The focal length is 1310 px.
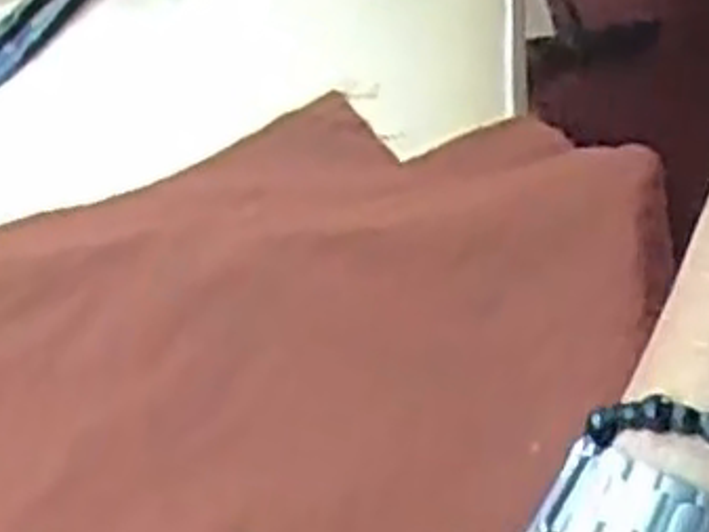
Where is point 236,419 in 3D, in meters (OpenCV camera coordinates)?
(-0.034, 0.045, 0.394)

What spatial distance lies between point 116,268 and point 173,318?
0.034 m

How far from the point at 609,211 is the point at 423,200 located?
0.211ft

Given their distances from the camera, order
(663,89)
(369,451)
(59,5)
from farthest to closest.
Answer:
(663,89) → (59,5) → (369,451)

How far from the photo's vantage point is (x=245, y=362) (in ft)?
1.331

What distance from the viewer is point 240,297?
0.425 m

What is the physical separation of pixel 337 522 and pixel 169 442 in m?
0.059

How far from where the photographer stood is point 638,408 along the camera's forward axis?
0.862 feet

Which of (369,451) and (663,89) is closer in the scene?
(369,451)

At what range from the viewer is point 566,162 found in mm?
460

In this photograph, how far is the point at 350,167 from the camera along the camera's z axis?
1.563ft

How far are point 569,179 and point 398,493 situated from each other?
0.137 m

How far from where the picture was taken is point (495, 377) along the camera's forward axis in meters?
0.396

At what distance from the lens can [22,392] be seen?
0.413 metres

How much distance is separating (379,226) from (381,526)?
115 mm

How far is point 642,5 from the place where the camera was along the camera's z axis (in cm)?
90.0

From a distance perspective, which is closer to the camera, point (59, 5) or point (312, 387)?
point (312, 387)

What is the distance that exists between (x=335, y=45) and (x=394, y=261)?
0.202 metres

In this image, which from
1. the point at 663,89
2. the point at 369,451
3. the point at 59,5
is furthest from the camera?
the point at 663,89

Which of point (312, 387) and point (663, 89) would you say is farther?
point (663, 89)

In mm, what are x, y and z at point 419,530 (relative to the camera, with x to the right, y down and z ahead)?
(18, 71, 363)

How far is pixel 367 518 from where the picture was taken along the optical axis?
366 millimetres

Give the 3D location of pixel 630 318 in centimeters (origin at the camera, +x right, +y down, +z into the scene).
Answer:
(8.5, 1.6, 40.1)
